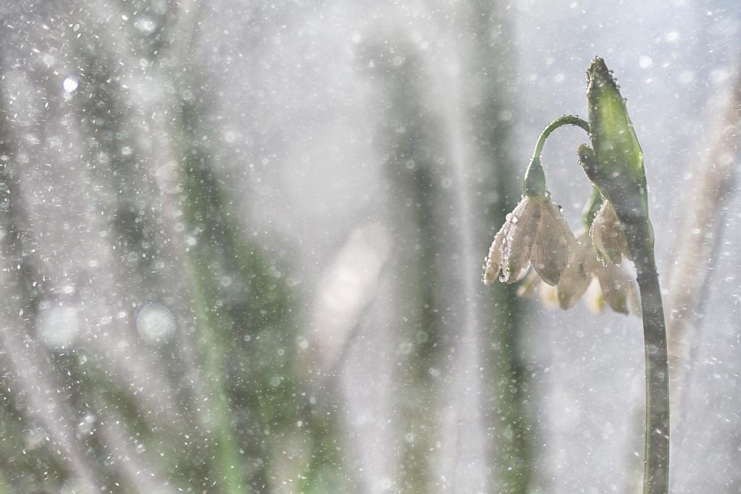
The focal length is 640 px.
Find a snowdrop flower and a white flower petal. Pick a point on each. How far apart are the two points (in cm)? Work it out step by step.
Snowdrop flower: at (530, 243), depth ≈ 14.7 cm
White flower petal: at (519, 238), depth ≈ 14.7 cm
Gap in the image plane ≈ 0.3 cm
Depth gap = 14.7 - 14.7 = 0.0 cm
Distance = √(gap in the image plane² + depth gap²) = √(0.3² + 0.0²) = 0.3 cm
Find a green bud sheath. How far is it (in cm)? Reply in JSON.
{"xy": [615, 150], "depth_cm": 11.9}
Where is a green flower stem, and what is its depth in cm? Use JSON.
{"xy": [535, 162], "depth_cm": 14.3}
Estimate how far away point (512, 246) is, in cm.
14.7
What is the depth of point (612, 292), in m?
0.15
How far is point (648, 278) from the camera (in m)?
0.12
